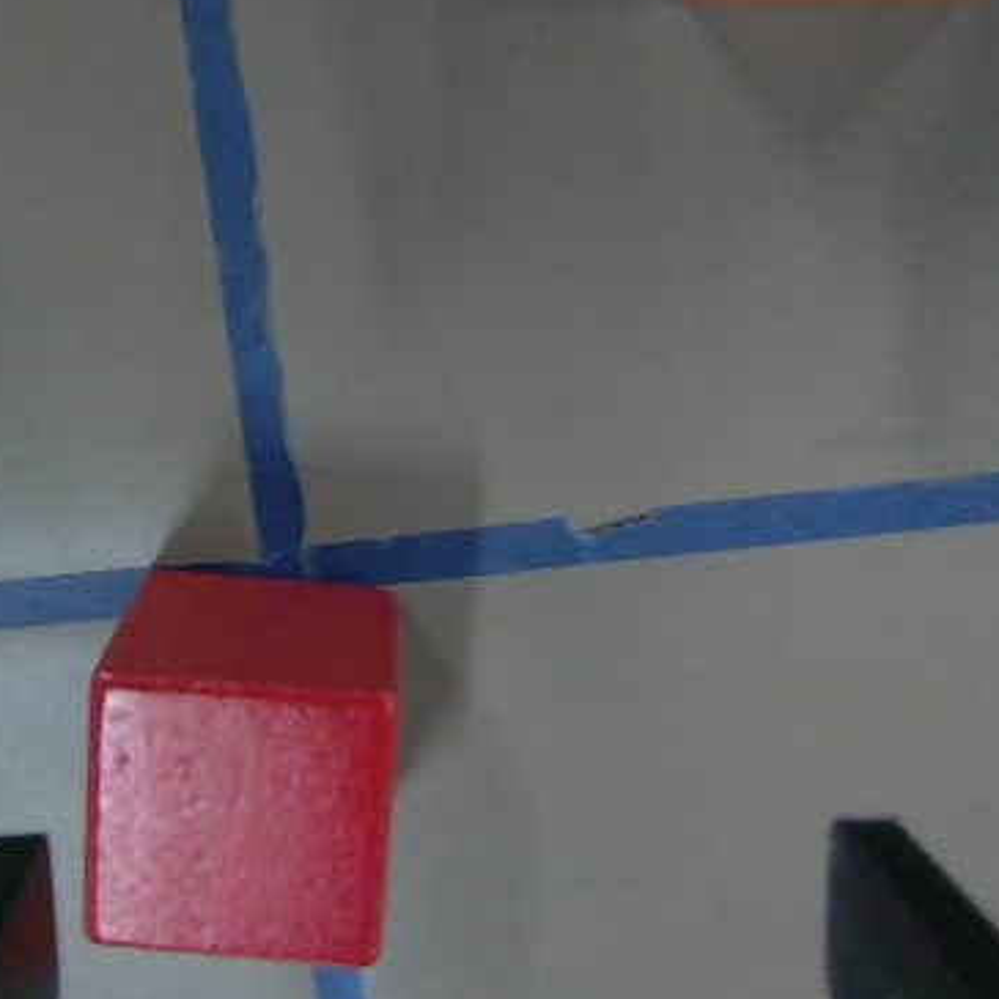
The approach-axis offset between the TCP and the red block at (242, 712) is four centimetres.
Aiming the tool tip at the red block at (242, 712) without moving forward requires three centimetres left and zero centimetres up.
